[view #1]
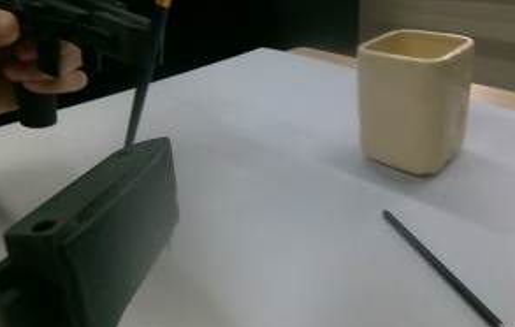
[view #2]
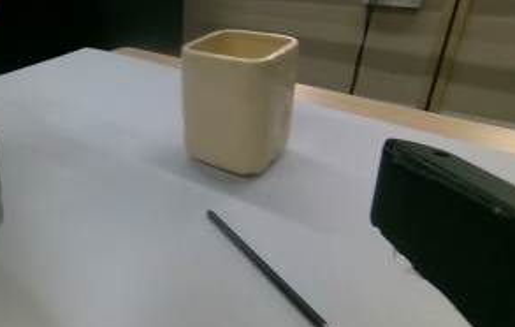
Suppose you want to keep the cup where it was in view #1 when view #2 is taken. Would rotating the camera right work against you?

yes

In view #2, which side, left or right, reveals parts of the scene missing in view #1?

right

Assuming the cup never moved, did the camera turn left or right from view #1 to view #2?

right

